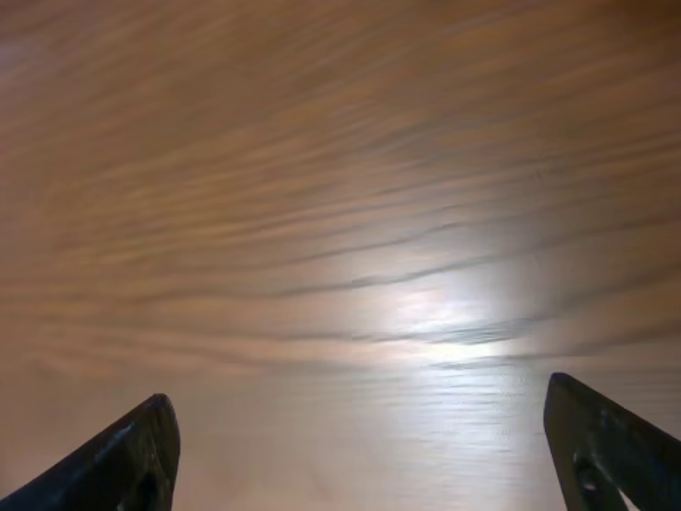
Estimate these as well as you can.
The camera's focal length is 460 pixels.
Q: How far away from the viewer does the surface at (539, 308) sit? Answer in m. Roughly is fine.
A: 0.19
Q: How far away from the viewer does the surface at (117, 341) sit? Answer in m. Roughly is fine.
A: 0.29
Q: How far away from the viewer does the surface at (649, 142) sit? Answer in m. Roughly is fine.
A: 0.15
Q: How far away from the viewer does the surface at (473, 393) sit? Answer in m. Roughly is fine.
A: 0.22
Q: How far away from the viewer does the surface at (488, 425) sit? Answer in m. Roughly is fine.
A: 0.22
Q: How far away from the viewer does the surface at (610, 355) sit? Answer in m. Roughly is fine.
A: 0.19
